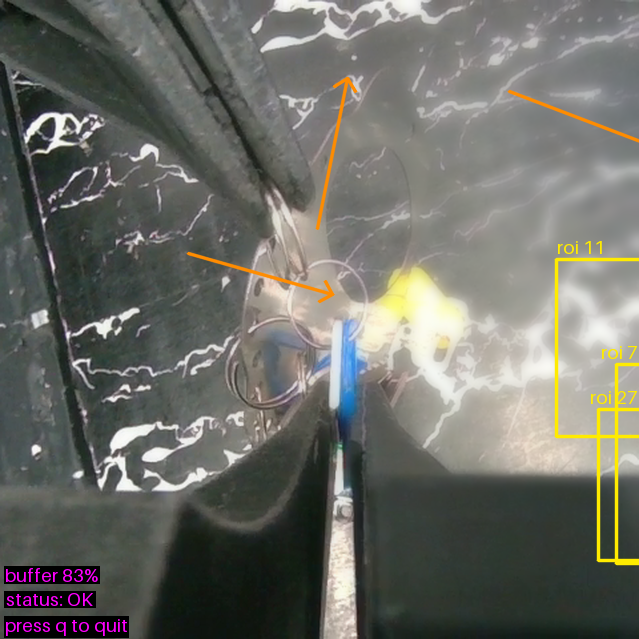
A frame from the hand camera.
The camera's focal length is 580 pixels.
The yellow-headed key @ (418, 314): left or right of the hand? Right.
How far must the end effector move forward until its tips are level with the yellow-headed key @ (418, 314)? 0.114 meters.
